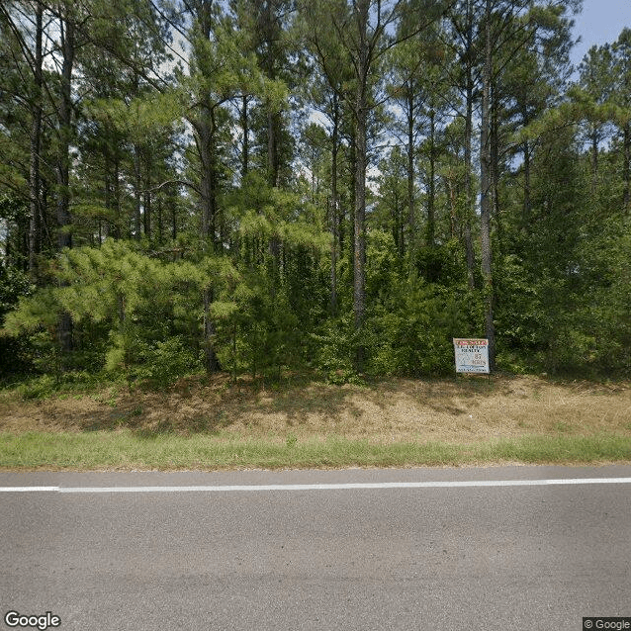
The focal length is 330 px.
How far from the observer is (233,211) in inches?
288

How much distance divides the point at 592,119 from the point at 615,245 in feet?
13.2

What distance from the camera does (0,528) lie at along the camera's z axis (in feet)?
10.5

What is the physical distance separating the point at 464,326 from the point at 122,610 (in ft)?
32.6

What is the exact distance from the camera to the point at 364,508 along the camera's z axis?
3.53 m

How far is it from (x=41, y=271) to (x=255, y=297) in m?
5.76

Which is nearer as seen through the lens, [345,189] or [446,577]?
[446,577]

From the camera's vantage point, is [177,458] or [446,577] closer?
[446,577]

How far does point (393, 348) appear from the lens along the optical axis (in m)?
9.82

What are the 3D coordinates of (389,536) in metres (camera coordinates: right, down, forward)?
(0.69, 2.08, 3.07)

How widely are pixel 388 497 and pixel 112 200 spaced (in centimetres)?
1080

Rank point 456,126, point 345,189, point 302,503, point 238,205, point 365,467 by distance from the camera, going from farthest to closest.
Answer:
point 345,189, point 456,126, point 238,205, point 365,467, point 302,503

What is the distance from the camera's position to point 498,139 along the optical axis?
14870 mm

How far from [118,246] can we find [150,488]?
17.5 feet

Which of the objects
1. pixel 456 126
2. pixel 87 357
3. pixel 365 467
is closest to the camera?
pixel 365 467

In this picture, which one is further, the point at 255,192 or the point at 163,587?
the point at 255,192

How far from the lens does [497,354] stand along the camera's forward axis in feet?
37.4

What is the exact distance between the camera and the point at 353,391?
8.56 metres

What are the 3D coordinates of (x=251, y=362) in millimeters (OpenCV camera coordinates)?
(-1720, 1270, 8820)

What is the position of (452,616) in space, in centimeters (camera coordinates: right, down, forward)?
(94, 207, 224)

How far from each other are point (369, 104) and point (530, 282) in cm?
963

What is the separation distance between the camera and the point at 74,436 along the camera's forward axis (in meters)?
6.16

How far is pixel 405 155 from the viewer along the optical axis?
784 inches
